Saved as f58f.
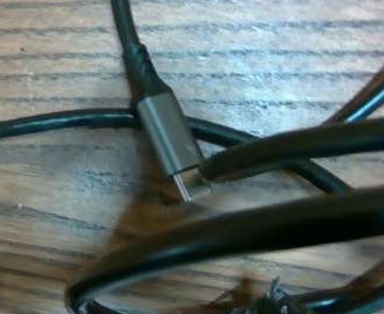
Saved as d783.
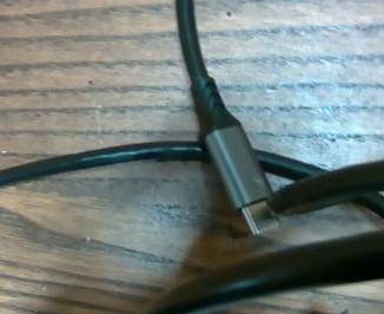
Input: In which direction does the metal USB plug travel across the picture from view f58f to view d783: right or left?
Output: right
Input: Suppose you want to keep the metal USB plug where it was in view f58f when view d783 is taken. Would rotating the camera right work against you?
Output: no
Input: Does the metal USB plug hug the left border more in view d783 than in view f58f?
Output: no
